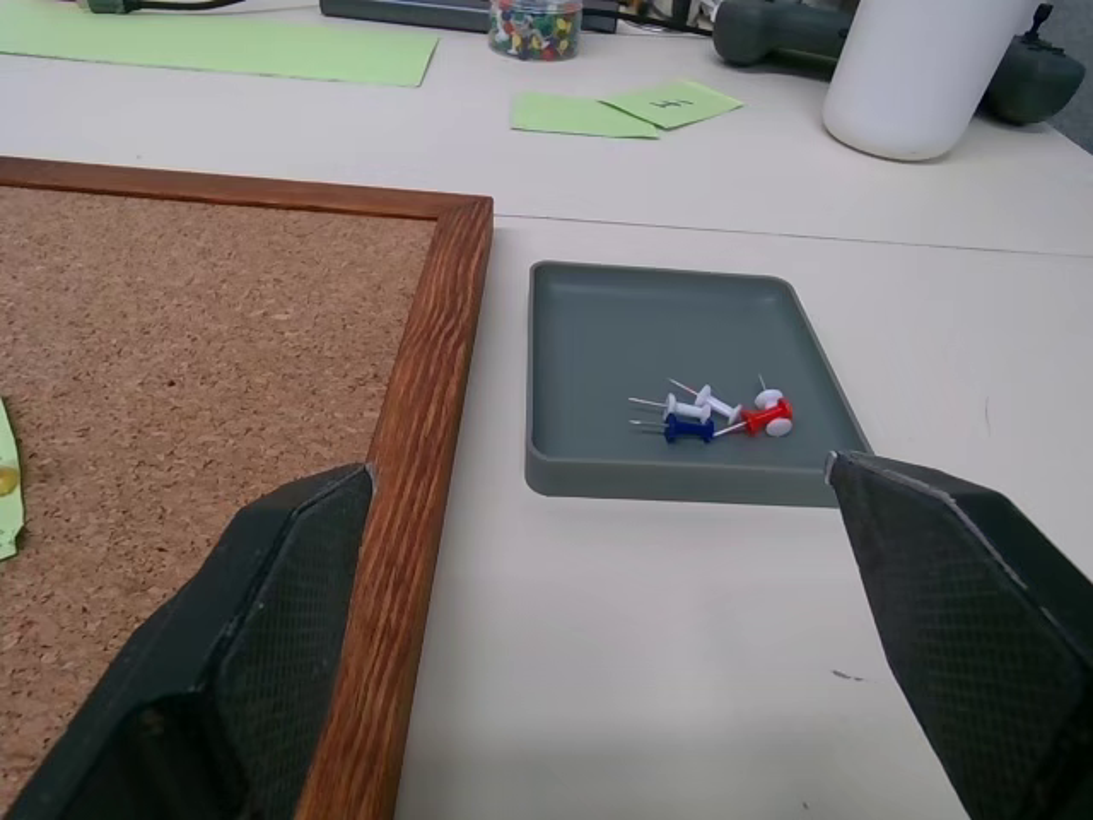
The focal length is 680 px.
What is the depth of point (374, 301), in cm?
20.6
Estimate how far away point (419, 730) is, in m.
0.127
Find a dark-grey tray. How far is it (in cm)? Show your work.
Position in the image: (617, 332)
Edges: (529, 377), (841, 390)
Size in the image = √((841 - 529)² + (390 - 377)²) = 312 px
Physical size ≈ 9.5 cm
Depth = focal length × physical size / size in the image = 680 × 9.5 / 312 = 20.7 cm
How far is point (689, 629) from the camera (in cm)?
15.0
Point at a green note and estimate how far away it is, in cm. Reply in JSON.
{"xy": [154, 33], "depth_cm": 41.3}
